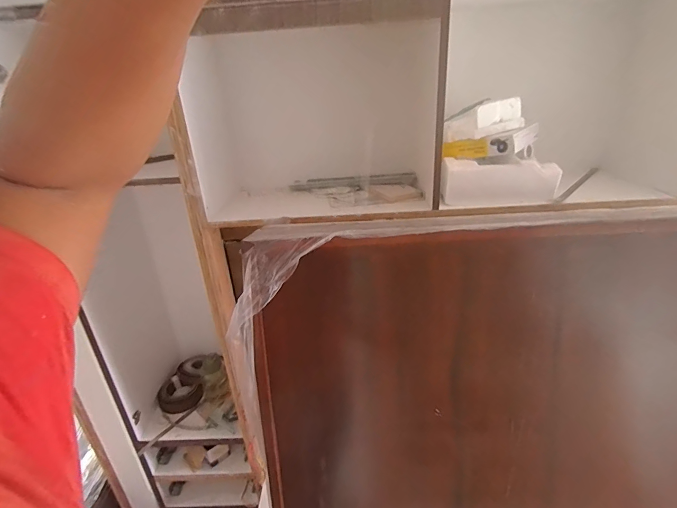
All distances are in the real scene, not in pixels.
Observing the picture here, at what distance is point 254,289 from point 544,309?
0.577 metres

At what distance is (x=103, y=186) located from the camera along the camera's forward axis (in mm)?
281

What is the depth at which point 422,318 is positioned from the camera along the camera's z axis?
769 mm

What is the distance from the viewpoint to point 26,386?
0.222 meters

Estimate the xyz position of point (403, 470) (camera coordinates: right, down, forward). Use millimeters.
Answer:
(184, 609, 1033)

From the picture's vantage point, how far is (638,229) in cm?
67.7

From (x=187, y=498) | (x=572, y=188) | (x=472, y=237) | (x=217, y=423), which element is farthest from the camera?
(x=187, y=498)

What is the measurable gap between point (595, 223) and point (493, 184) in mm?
364

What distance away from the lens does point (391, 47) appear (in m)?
0.928

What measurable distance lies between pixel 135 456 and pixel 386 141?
153.4 cm

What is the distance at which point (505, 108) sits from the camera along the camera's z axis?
0.986 m

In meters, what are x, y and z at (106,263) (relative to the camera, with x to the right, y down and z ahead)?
(-0.903, 0.036, 1.430)

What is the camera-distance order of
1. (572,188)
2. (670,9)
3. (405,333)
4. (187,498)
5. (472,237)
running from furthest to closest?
(187,498) → (572,188) → (670,9) → (405,333) → (472,237)

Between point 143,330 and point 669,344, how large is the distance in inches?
70.35

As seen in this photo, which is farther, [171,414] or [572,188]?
[171,414]

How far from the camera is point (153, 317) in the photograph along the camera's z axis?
1.638 m

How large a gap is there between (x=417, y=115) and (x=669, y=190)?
743 millimetres

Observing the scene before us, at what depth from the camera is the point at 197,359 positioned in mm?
1735

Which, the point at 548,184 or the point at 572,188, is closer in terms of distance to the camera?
the point at 548,184

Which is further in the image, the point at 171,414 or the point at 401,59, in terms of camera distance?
the point at 171,414

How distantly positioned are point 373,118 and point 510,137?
40.0 centimetres

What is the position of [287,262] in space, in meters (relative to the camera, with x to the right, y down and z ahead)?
(-0.100, 0.016, 0.722)

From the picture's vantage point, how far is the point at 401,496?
105.8 cm
